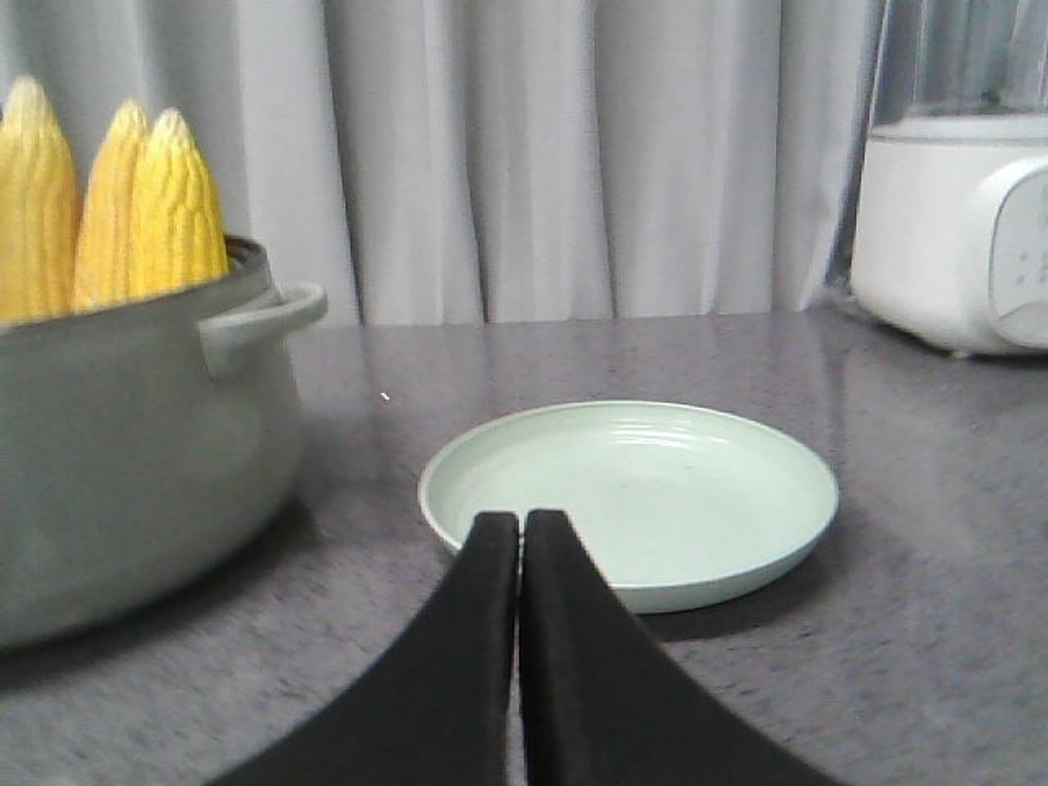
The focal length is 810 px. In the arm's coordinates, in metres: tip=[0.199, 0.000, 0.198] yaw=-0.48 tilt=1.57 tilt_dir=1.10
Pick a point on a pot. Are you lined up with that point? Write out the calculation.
Pot: at (151, 429)
Going straight down, the gripper lands: below the picture
Error right in the picture ≈ -0.157 m
Error up in the picture ≈ 0.200 m
Picture right, in the arm's axes = (cos(yaw), sin(yaw)) = (cos(-0.48), sin(-0.48)) = (0.887, -0.462)
Picture up, in the arm's axes = (-sin(yaw), cos(yaw)) = (0.462, 0.887)
Move = error right × picture right + error up × picture up = -0.157 × (0.887, -0.462) + 0.200 × (0.462, 0.887) = (-0.047, 0.250) m
Target = tip + move = (0.199, 0.000) + (-0.047, 0.250) = (0.152, 0.250) m
Length of the move = √((-0.047)² + 0.250²) = 0.254 m
Lined up (within 0.02 m)? 0.254 ≥ 0.02, so no
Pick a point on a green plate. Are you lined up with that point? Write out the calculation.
Green plate: at (693, 503)
Going straight down, the gripper lands: below the picture
Error right in the picture ≈ 0.069 m
Error up in the picture ≈ 0.260 m
Picture right, in the arm's axes = (cos(yaw), sin(yaw)) = (cos(-0.48), sin(-0.48)) = (0.887, -0.462)
Picture up, in the arm's axes = (-sin(yaw), cos(yaw)) = (0.462, 0.887)
Move = error right × picture right + error up × picture up = 0.069 × (0.887, -0.462) + 0.260 × (0.462, 0.887) = (0.181, 0.199) m
Target = tip + move = (0.199, 0.000) + (0.181, 0.199) = (0.380, 0.199) m
Length of the move = √(0.181² + 0.199²) = 0.269 m
Lined up (within 0.02 m)? 0.269 ≥ 0.02, so no
